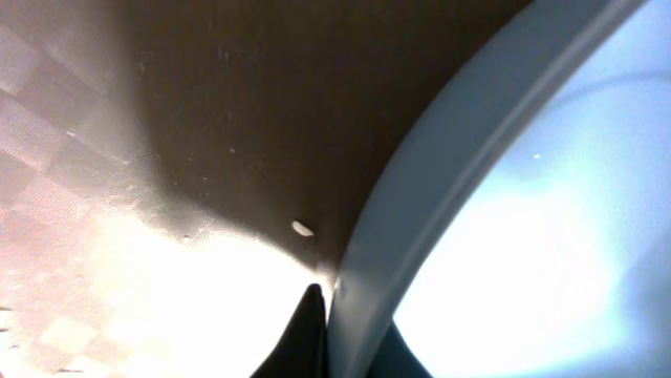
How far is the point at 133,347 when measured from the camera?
0.356 ft

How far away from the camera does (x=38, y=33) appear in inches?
2.68

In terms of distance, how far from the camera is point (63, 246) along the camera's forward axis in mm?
89

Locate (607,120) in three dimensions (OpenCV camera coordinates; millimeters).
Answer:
(81, -20, 99)

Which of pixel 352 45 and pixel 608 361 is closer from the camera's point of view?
pixel 352 45

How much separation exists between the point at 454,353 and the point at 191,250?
0.105 meters

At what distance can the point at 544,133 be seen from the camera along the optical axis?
0.097m

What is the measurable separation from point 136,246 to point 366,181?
0.066 m

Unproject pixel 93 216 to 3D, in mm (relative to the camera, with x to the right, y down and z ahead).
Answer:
(-61, 8, 87)

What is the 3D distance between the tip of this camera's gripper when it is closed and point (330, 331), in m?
0.024

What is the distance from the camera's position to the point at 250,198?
3.63 inches

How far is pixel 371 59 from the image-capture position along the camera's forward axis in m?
0.081

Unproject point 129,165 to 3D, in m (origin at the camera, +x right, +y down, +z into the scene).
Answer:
(-0.050, -0.005, 0.083)

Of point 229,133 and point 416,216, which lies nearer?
point 416,216

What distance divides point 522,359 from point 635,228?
0.068m

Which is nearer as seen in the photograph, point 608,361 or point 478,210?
point 478,210

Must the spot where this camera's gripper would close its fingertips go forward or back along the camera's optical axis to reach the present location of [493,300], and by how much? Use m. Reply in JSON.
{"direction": "forward", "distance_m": 0.029}

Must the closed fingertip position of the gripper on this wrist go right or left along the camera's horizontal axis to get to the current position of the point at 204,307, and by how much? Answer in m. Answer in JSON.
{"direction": "left", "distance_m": 0.040}

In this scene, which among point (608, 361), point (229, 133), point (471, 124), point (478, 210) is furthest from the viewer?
point (608, 361)

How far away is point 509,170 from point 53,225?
0.411ft

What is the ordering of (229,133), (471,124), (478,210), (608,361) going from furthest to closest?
(608,361)
(478,210)
(229,133)
(471,124)

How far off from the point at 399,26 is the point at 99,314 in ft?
0.381

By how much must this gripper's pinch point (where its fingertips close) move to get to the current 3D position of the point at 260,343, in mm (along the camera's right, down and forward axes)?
(-25, 19, 22)

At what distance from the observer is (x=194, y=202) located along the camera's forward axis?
9.0cm

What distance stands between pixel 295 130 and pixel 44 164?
6.0cm

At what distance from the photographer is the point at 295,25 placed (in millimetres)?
75

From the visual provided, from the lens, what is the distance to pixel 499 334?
0.434 feet
